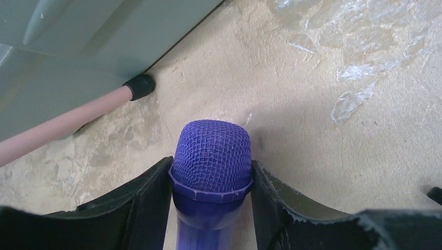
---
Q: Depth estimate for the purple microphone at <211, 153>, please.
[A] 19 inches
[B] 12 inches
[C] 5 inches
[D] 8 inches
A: C
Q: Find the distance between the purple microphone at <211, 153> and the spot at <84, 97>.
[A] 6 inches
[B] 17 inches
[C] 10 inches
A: A
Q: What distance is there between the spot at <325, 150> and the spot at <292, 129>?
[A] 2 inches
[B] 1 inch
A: B
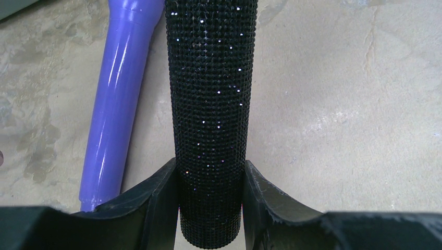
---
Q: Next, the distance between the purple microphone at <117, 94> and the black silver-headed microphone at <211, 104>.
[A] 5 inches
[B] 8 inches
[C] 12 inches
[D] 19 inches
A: A
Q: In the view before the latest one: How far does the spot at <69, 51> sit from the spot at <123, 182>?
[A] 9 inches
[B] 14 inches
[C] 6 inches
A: C
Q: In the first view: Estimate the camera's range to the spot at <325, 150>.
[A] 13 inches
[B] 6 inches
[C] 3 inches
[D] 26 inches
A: B
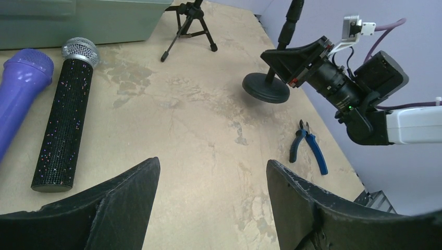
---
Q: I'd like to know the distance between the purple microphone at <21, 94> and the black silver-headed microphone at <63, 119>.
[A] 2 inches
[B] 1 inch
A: A
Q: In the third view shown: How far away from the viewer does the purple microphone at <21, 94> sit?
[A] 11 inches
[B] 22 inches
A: A
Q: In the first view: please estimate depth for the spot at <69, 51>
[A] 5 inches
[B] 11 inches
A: A
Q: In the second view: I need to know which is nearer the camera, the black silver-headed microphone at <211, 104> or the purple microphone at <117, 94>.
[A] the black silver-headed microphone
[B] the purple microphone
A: A
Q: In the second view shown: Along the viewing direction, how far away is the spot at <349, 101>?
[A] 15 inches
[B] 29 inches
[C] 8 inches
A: C
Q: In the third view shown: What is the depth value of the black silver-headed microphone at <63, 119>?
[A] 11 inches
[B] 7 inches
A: A
